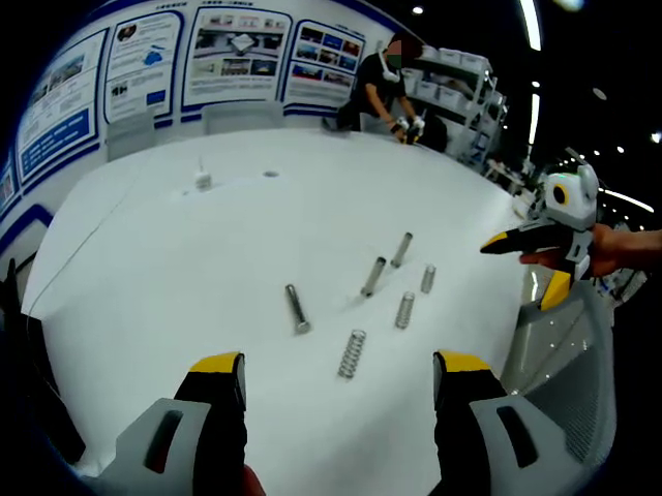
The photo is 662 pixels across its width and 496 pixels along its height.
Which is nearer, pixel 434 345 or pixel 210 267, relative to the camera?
pixel 434 345

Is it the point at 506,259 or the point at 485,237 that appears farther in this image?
the point at 485,237

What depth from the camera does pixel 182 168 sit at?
0.46 m

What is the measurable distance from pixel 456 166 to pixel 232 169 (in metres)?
1.42

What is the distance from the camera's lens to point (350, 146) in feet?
2.93

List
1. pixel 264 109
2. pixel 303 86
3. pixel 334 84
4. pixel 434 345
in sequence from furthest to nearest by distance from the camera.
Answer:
pixel 334 84 → pixel 303 86 → pixel 264 109 → pixel 434 345

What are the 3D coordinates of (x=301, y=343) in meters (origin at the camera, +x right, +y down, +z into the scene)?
(-0.034, 0.092, 0.208)

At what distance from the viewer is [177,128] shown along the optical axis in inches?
52.53

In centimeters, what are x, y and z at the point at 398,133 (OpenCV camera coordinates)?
(42.0, -79.4, 126.0)

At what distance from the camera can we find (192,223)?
307 millimetres

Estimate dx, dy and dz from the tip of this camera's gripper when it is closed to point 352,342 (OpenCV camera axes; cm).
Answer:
(1.4, 3.6, 10.3)

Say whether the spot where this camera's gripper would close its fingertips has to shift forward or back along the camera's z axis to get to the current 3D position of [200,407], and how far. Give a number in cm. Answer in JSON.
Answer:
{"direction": "back", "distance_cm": 6.4}

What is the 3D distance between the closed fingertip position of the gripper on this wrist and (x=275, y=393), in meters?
0.10

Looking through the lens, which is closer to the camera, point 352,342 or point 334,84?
point 352,342

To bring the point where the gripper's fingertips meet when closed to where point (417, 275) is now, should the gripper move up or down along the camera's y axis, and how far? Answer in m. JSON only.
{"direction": "up", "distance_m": 0.024}

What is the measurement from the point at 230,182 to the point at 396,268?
0.39 m

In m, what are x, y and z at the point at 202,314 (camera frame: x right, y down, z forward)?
(-0.146, 0.067, 0.202)

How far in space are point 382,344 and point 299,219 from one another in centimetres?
24.4

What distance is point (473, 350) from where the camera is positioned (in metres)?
0.23

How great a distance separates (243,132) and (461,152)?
96.08 inches

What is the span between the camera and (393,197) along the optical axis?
530mm

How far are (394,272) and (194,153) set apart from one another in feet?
2.31

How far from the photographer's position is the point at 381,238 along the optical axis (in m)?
0.38

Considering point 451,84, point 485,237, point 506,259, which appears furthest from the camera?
point 451,84

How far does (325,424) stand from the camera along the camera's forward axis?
0.15 meters

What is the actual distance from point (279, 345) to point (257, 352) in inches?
0.96

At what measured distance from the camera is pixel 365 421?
15.6 cm
